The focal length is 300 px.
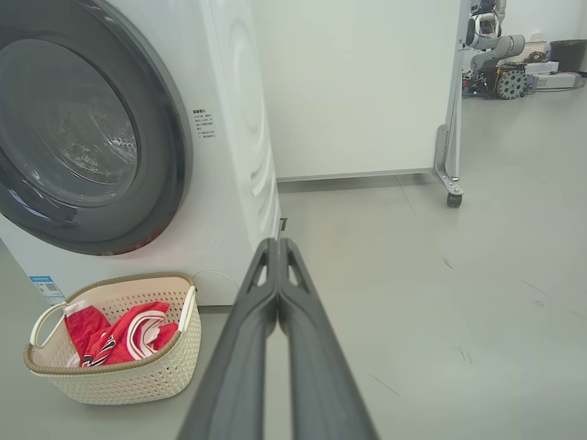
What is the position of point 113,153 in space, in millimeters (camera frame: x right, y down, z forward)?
(-346, -130, 550)

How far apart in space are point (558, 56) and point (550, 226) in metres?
2.617

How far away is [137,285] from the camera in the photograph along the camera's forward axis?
618mm

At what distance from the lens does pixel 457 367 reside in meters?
0.500

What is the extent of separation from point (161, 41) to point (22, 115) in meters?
0.336

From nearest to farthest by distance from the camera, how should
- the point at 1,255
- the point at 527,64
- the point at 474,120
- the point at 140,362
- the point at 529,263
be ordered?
the point at 140,362
the point at 529,263
the point at 1,255
the point at 474,120
the point at 527,64

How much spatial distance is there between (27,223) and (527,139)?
1871 mm

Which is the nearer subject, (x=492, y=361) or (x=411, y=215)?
(x=492, y=361)

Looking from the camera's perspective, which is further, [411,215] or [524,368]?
[411,215]

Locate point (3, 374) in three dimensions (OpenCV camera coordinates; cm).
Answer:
(-66.8, 35.4, 57.7)

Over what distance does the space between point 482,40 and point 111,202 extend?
2.656m

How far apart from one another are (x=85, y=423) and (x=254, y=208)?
1.714 ft

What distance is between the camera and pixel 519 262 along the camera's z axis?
0.709 m

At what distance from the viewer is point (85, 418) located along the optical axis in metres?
0.485

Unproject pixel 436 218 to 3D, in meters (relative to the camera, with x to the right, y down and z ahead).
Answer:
(0.426, -0.003, 0.938)

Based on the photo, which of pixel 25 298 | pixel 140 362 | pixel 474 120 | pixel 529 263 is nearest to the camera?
pixel 140 362

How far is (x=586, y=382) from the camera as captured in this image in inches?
17.63

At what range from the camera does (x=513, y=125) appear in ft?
5.507

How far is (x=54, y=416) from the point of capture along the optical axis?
0.490 meters

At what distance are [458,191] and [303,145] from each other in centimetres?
53.0

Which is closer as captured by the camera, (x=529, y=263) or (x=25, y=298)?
(x=529, y=263)

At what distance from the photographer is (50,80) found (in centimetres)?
48.5

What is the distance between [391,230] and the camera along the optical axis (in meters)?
0.912
